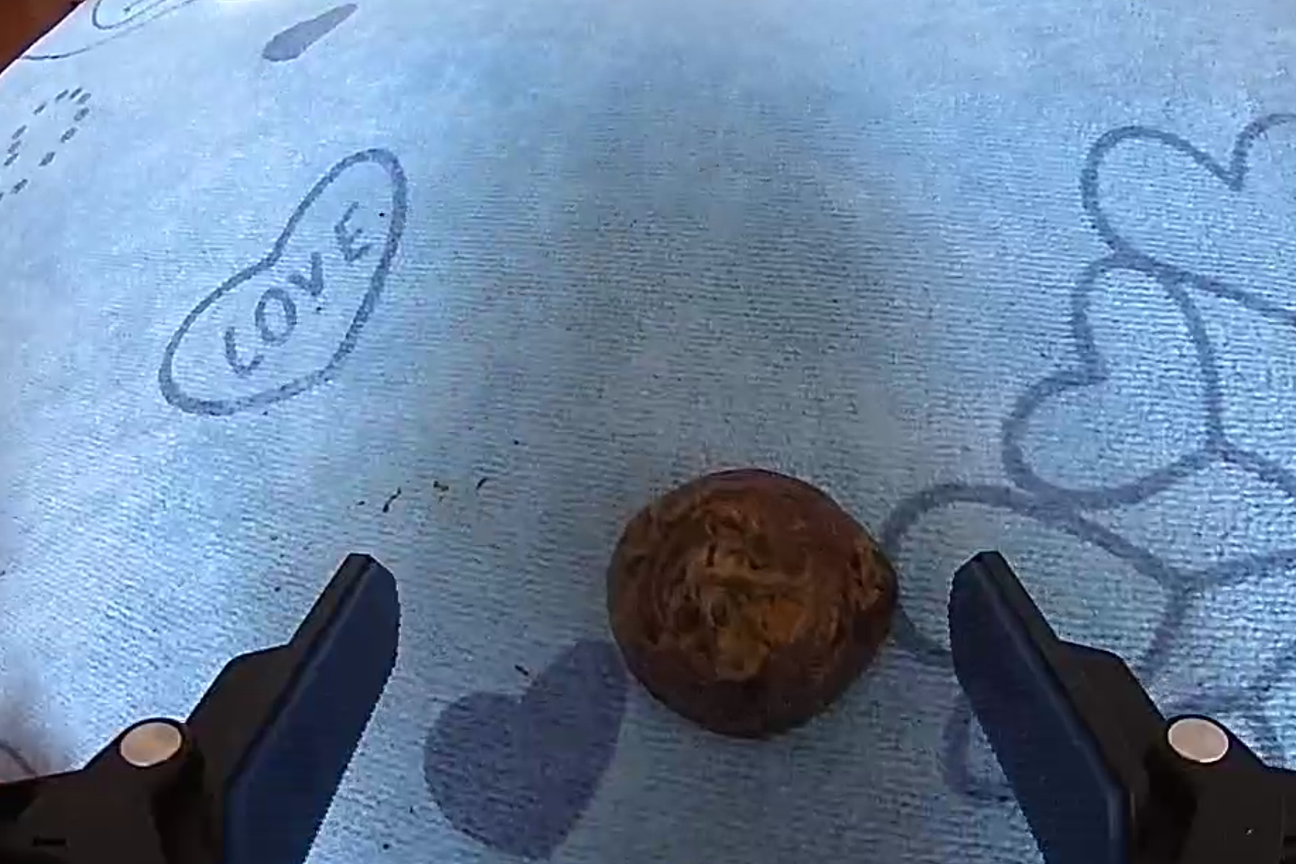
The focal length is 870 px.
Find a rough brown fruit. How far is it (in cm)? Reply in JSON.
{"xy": [751, 602], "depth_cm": 11.2}
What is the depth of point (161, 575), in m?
0.15
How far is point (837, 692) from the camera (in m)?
0.11
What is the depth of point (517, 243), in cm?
19.0
